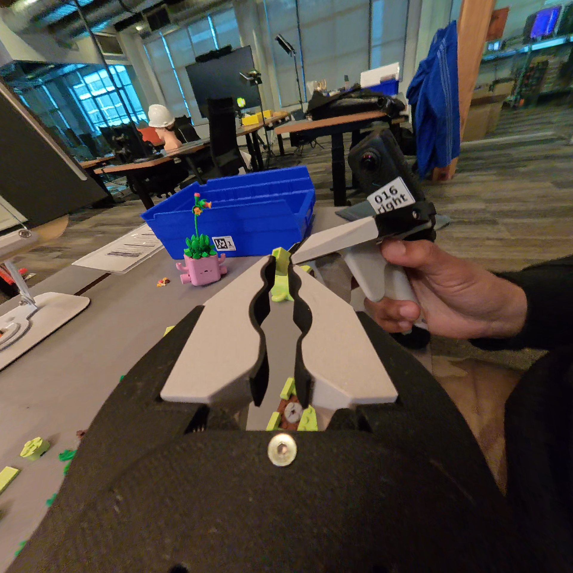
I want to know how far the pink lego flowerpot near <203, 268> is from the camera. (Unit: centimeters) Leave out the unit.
38.0

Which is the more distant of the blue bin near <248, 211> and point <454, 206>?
point <454, 206>

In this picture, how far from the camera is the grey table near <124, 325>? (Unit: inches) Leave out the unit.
14.1

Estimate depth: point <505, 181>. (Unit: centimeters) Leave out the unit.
211.0

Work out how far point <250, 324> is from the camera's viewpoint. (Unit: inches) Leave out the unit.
3.4

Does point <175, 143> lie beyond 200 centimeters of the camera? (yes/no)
yes

